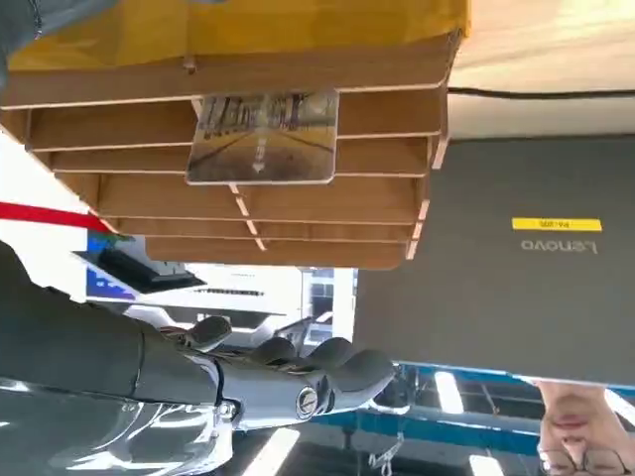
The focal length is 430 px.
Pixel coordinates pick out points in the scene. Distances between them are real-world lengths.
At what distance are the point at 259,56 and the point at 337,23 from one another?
3.1 cm

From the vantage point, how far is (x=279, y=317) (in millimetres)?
7781

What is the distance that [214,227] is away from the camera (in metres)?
0.285

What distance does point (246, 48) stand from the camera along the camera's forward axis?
6.30 inches

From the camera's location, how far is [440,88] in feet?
0.584

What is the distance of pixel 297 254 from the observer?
0.994 feet

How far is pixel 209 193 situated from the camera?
260mm

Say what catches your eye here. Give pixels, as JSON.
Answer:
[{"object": "card", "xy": [262, 136]}]

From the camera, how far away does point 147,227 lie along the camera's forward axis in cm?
28.6

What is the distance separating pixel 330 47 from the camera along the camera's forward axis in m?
0.159

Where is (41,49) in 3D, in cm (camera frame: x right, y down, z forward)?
(-11.6, -7.9, 16.9)

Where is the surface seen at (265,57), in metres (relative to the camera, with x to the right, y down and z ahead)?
(-0.020, -0.069, 0.163)
